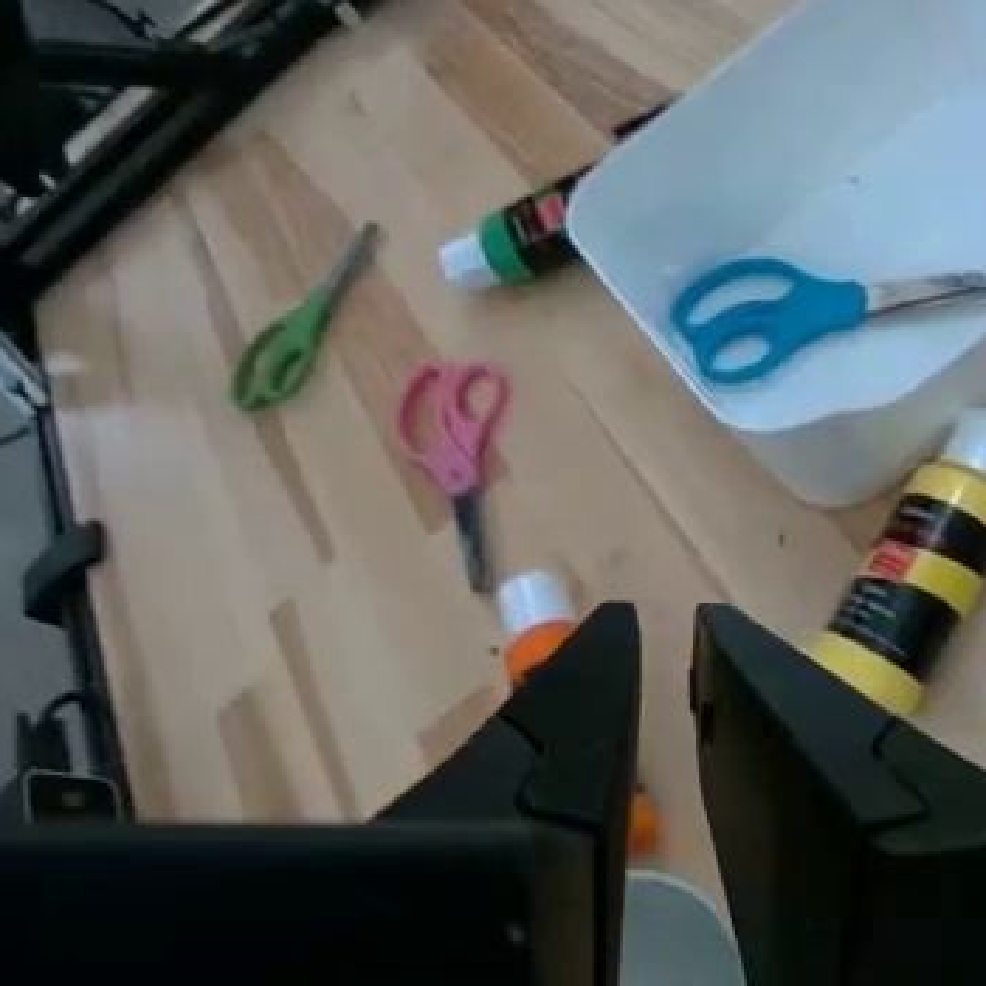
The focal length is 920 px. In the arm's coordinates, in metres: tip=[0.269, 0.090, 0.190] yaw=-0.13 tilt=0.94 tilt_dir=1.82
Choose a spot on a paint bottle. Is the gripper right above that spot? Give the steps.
Paint bottle: at (914, 590)
Spot straight below the gripper: (932, 838)
Gap right in the picture ≈ 0.011 m
Gap up in the picture ≈ 0.065 m
Picture right, in the arm's axes = (cos(yaw), sin(yaw)) = (cos(-0.13), sin(-0.13)) = (0.992, -0.130)
Picture up, in the arm's axes = (-sin(yaw), cos(yaw)) = (0.130, 0.992)
Move = gap right · picture right + gap up · picture up = 0.011 · (0.992, -0.130) + 0.065 · (0.130, 0.992) = (0.019, 0.063) m
Goal = tip + move = (0.269, 0.090) + (0.019, 0.063) = (0.288, 0.153) m
Distance to move = √(0.019² + 0.063²) = 0.066 m
Lined up (within 0.02 m)? 0.066 ≥ 0.02, so no
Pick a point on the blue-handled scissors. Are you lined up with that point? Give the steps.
Blue-handled scissors: at (821, 308)
Spot straight below the gripper: (932, 838)
Gap right in the picture ≈ -0.006 m
Gap up in the picture ≈ 0.188 m
Picture right, in the arm's axes = (cos(yaw), sin(yaw)) = (cos(-0.13), sin(-0.13)) = (0.992, -0.130)
Picture up, in the arm's axes = (-sin(yaw), cos(yaw)) = (0.130, 0.992)
Move = gap right · picture right + gap up · picture up = -0.006 · (0.992, -0.130) + 0.188 · (0.130, 0.992) = (0.018, 0.187) m
Goal = tip + move = (0.269, 0.090) + (0.018, 0.187) = (0.287, 0.277) m
Distance to move = √(0.018² + 0.187²) = 0.188 m
Lined up (within 0.02 m)? 0.188 ≥ 0.02, so no
